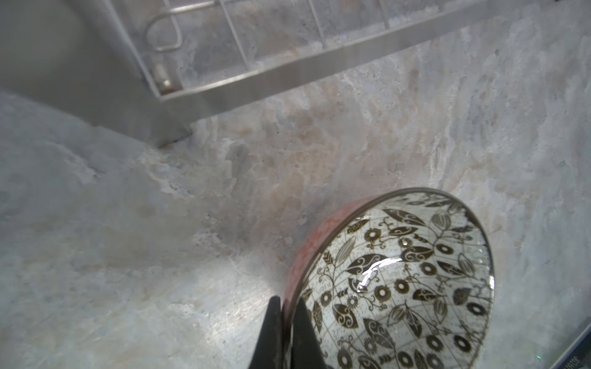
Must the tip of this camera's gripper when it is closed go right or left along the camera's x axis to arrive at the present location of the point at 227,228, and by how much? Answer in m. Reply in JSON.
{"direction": "left", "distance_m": 0.039}

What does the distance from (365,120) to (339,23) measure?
0.06 meters

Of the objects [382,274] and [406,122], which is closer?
[382,274]

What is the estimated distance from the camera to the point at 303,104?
0.14 meters

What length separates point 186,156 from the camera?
4.75 inches

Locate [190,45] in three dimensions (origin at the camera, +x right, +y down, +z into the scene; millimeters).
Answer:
(-57, -76, 117)

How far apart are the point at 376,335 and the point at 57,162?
201mm

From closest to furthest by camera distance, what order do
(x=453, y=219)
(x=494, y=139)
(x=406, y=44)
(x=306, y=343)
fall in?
(x=306, y=343), (x=453, y=219), (x=406, y=44), (x=494, y=139)

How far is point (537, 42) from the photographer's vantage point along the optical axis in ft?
0.66

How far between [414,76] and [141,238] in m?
0.22

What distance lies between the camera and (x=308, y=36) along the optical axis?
0.448ft

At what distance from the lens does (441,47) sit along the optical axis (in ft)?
0.55

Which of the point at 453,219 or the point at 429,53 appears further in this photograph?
the point at 429,53

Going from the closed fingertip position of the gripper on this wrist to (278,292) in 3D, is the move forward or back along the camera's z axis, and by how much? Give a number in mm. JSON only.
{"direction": "forward", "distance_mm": 49}

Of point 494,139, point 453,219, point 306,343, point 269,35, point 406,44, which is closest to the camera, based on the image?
point 306,343

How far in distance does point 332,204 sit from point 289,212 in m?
0.03

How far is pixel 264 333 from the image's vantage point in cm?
7.1

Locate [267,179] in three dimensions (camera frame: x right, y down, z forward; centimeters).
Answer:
(-1.6, -0.6, 13.5)

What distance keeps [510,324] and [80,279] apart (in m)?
0.38

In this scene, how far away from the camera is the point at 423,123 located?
0.17 meters

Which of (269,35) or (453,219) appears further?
(269,35)

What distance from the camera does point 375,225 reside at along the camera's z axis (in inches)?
5.17

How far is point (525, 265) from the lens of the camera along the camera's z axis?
0.22m

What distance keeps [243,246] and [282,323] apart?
6.4cm

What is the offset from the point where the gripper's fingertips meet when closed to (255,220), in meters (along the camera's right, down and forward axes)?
(-0.023, -0.032, 0.041)

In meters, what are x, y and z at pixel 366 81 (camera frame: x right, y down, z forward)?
(0.055, -0.073, 0.151)

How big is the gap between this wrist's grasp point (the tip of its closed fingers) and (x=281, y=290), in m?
0.05
